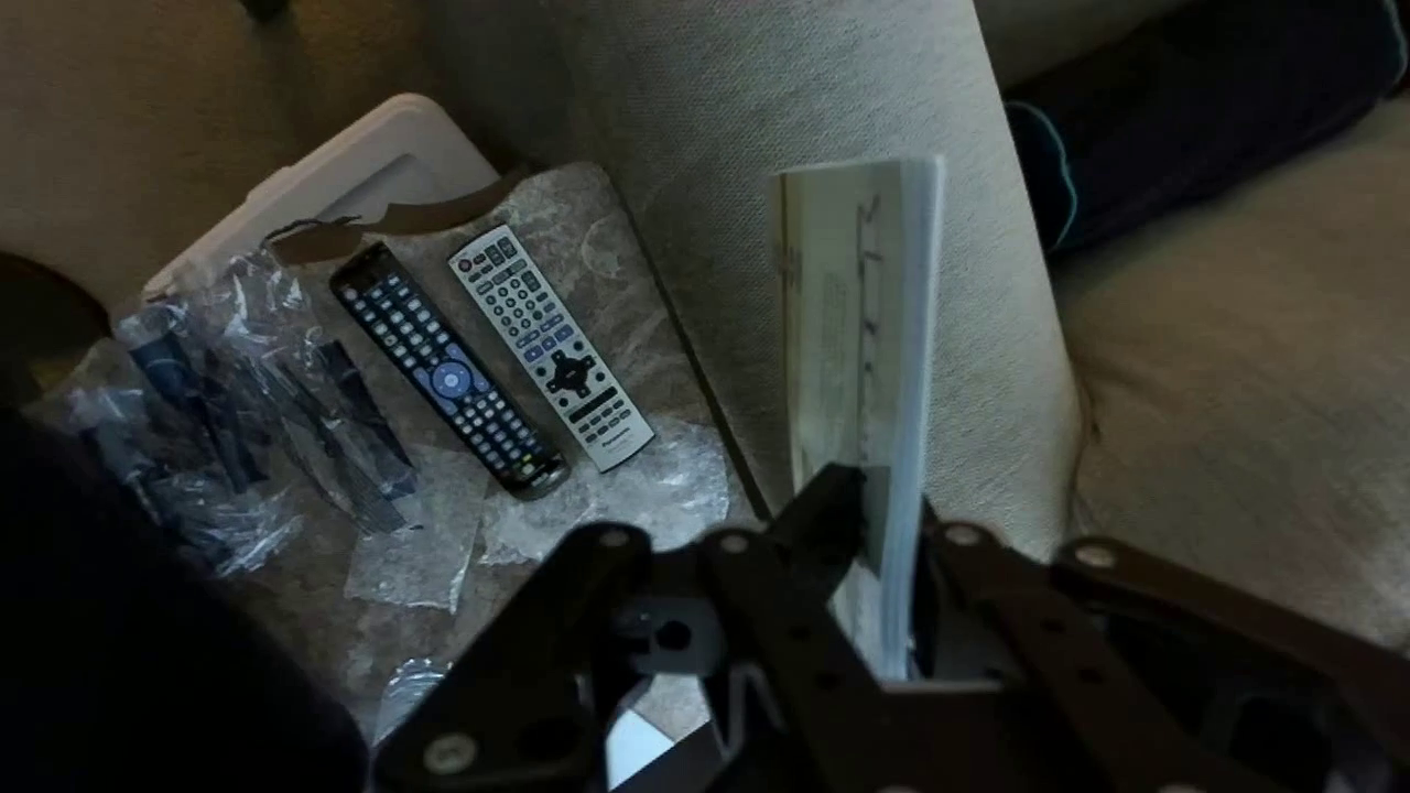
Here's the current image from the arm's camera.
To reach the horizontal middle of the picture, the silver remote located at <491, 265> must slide right.
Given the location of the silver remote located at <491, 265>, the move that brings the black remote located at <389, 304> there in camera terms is 6.2 cm to the right, 3.0 cm up and 2.4 cm forward.
